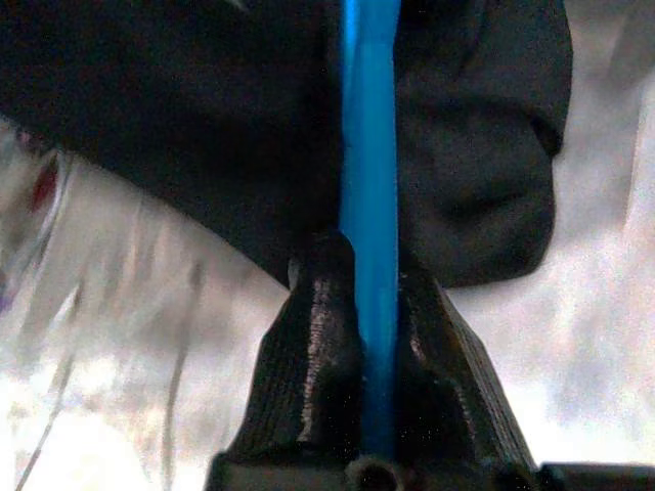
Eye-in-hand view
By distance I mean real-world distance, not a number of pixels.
Say how far the point at [390, 179] is from the point at [389, 401].
=> 4.0 cm
Distance of the point at [362, 347] from the lens?
=> 6.3 cm
Estimate the distance from the camera to the point at [390, 179].
=> 7.9 cm
Relative to the camera, is the point at [438, 392] nearer than the point at [365, 42]? (Y/N)
=> Y
What's the distance to the point at [389, 401] from the camera position?
=> 6.2 cm
